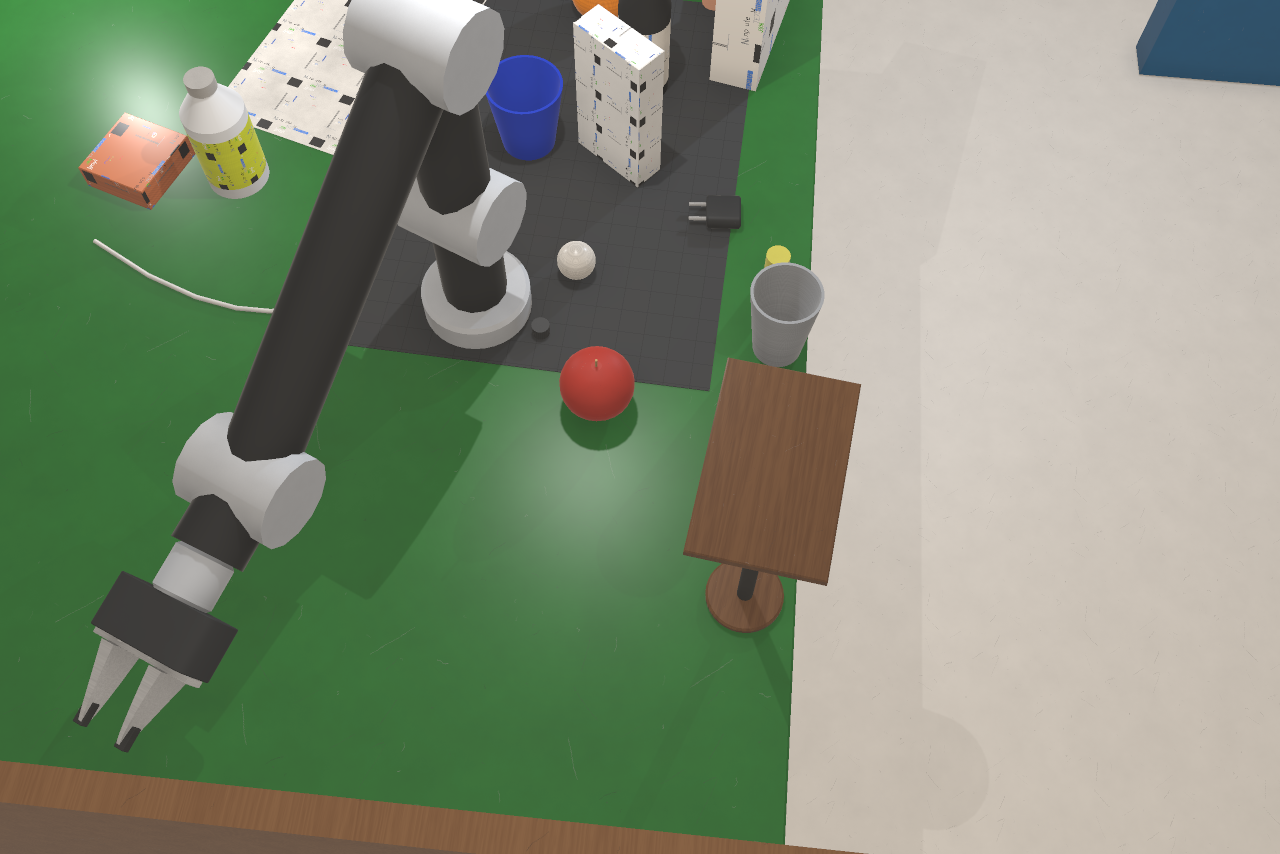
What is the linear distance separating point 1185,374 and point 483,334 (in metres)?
1.383

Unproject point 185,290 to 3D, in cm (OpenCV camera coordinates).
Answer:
(-46.8, -14.0, 128.8)

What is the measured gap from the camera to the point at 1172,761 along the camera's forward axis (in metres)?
1.801

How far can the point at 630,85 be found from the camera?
1.237m

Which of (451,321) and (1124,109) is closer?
(451,321)

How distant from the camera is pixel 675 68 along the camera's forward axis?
1.447m

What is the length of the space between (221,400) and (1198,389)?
1600mm

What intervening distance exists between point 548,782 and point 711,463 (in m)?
0.342

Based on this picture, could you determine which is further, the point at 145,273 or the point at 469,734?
the point at 145,273

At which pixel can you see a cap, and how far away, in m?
(540, 328), 1.261 m

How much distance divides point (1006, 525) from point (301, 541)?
1206mm

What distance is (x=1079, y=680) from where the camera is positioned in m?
1.856

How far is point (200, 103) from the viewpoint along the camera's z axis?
4.089ft

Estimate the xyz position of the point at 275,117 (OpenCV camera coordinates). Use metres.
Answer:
(-0.409, -0.347, 1.405)

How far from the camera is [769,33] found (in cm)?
140.5

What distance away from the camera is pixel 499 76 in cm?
134.0

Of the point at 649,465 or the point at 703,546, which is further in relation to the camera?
the point at 649,465

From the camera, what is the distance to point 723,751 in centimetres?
107.6
